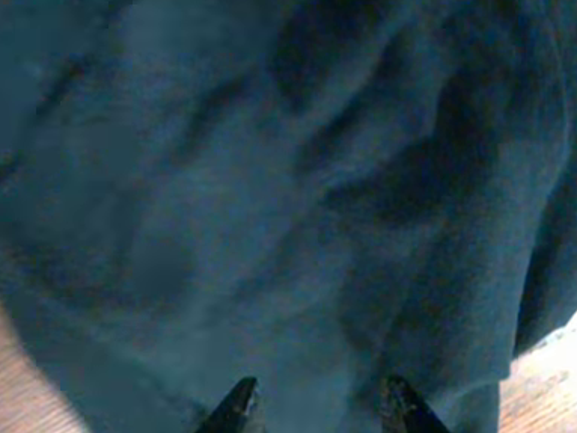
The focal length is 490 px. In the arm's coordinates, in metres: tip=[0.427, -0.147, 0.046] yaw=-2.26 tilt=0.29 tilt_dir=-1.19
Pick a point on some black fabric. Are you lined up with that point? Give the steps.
Black fabric: at (300, 169)
Spot straight below the gripper: (298, 303)
Error right in the image ≈ 0.001 m
Error up in the image ≈ 0.040 m
Image right, in the arm's axes = (cos(yaw), sin(yaw)) = (cos(-2.26), sin(-2.26)) = (-0.636, -0.772)
Image up, in the arm's axes = (-sin(yaw), cos(yaw)) = (0.772, -0.636)
Move = error right * image right + error up * image up = 0.001 * (-0.636, -0.772) + 0.040 * (0.772, -0.636) = (0.030, -0.026) m
Target = tip + move = (0.427, -0.147) + (0.030, -0.026) = (0.457, -0.173) m
Length of the move = sqrt(0.030^2 + (-0.026)^2) = 0.040 m
Lined up (within 0.02 m)? 0.040 >= 0.02, so no
